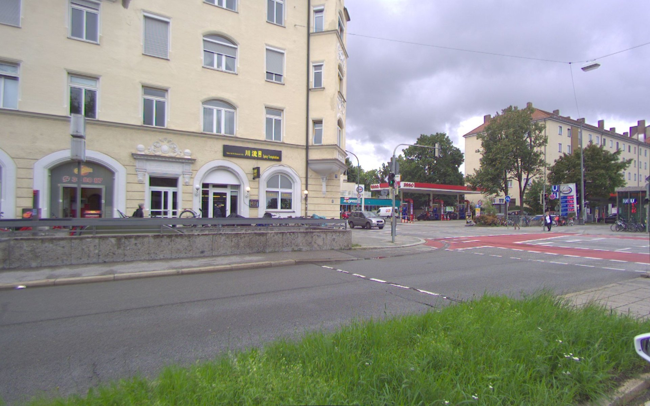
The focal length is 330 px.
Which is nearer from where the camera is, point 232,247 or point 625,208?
point 232,247

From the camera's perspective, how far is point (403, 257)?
1059 centimetres

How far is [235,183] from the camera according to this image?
19.6 m

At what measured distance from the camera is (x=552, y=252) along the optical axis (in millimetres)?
12166

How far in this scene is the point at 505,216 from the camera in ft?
112

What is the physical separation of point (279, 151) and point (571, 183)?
39314 mm

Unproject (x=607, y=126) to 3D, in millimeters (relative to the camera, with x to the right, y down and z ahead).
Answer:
(64954, -17556, 77270)

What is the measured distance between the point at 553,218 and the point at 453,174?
3930 centimetres

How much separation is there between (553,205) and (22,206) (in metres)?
50.8

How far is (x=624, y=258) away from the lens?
34.2ft

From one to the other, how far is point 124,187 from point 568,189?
47235 mm

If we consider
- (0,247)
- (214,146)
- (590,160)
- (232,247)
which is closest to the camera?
(0,247)

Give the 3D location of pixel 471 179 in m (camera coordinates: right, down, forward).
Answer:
(17.72, -3.02, 40.96)

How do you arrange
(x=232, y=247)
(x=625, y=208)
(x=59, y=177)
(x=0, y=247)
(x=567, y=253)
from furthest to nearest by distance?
(x=625, y=208) > (x=59, y=177) > (x=567, y=253) > (x=232, y=247) > (x=0, y=247)

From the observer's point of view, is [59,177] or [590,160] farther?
[590,160]

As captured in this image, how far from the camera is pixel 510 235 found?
1918 centimetres

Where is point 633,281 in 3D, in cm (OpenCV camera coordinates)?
(615, 147, 670)

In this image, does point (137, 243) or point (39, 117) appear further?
point (39, 117)

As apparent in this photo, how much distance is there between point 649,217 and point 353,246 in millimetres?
30765

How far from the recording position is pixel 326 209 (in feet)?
72.8

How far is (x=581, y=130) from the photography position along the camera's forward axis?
2403 inches

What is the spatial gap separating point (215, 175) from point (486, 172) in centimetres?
3203

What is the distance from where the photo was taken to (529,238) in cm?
1773
